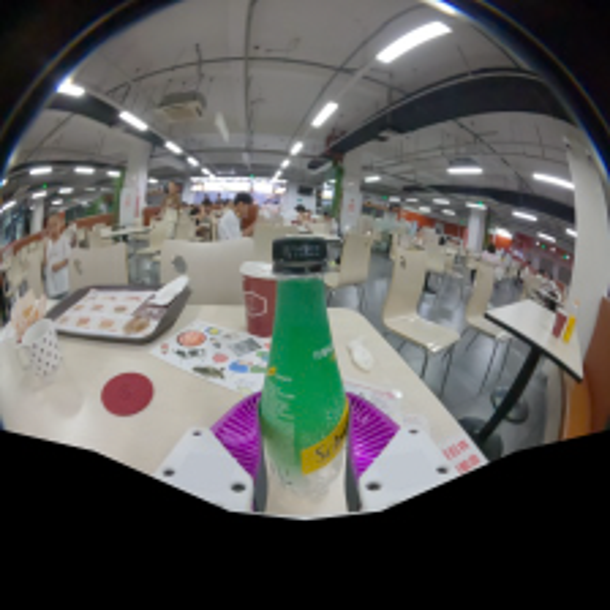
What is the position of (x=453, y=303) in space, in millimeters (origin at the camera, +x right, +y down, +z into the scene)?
(2432, -1, 3403)

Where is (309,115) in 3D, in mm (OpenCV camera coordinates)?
(56, -4117, 3982)

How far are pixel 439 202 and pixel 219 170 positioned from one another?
7542 millimetres

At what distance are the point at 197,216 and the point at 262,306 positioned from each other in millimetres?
4072

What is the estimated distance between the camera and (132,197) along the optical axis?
4640 millimetres

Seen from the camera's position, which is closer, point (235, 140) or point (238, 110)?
point (238, 110)

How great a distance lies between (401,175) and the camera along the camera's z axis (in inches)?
244.49

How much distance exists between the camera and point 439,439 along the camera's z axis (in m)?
0.230

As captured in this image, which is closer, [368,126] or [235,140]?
[368,126]

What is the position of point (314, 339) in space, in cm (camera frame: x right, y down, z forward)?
(0.3, 1.4, 9.4)

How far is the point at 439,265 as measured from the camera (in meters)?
2.996

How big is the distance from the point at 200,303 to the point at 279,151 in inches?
276.21

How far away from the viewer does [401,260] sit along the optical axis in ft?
4.084

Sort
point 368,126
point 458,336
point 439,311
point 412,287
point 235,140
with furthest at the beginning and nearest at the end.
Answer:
point 235,140
point 368,126
point 439,311
point 412,287
point 458,336

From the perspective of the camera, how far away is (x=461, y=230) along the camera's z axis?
21.573ft

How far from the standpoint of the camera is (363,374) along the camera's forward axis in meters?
0.363

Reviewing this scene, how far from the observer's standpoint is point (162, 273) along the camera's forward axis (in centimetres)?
70.5

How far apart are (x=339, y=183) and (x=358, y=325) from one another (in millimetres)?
6498

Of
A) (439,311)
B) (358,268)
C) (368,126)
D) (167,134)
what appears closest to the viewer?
(358,268)

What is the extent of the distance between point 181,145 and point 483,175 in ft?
27.333

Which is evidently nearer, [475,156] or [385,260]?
[475,156]

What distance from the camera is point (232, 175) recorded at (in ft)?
22.505

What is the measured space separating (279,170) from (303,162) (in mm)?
851
